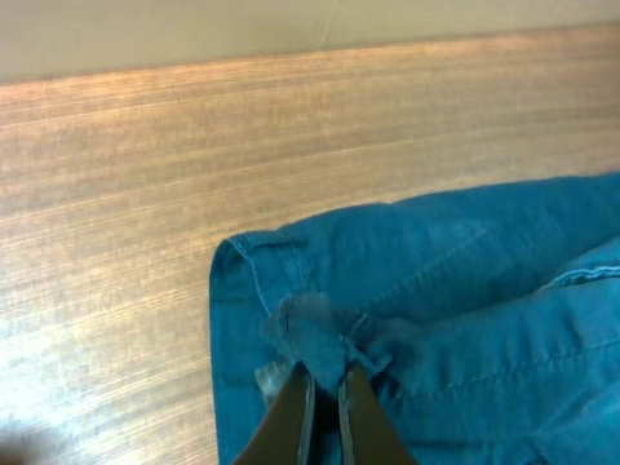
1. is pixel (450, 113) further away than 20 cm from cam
yes
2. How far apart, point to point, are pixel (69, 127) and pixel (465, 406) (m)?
roughly 0.302 m
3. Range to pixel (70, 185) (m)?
I'd say 0.271 m.
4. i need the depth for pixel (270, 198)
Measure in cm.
Looks like 29.2 cm.
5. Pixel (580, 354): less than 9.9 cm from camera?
no
